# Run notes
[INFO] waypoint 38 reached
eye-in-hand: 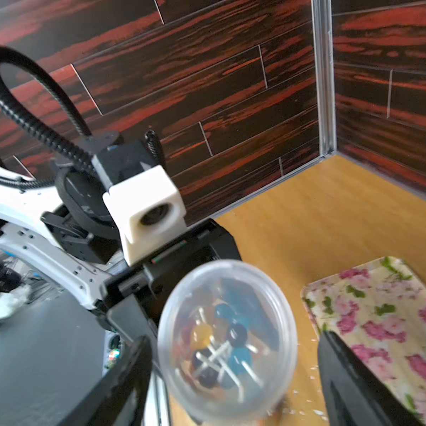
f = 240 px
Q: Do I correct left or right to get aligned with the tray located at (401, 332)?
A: right
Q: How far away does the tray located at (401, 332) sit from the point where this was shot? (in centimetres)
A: about 40.4 centimetres
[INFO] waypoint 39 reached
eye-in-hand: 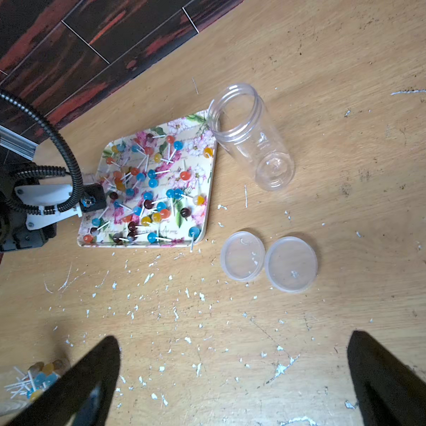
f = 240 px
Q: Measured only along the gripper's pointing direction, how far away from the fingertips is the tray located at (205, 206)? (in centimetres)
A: about 23.1 centimetres
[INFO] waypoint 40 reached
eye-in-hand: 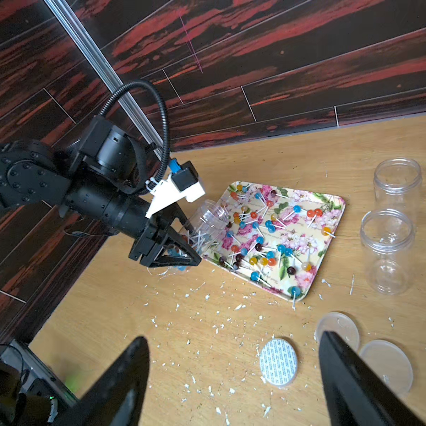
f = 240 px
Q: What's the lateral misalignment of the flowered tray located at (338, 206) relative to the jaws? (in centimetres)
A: right 20.3 centimetres
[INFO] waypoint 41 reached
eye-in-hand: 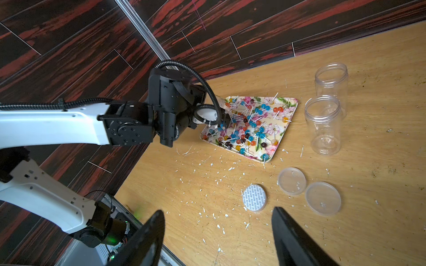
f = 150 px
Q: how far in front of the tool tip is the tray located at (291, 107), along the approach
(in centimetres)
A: about 35.7 centimetres
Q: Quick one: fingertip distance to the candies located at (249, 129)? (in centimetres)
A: about 39.4 centimetres
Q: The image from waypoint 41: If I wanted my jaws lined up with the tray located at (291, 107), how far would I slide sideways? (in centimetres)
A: right 21.6 centimetres
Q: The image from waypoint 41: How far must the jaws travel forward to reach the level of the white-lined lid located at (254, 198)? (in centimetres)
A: about 17.5 centimetres
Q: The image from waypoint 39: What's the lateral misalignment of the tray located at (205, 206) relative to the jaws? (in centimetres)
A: left 3.6 centimetres
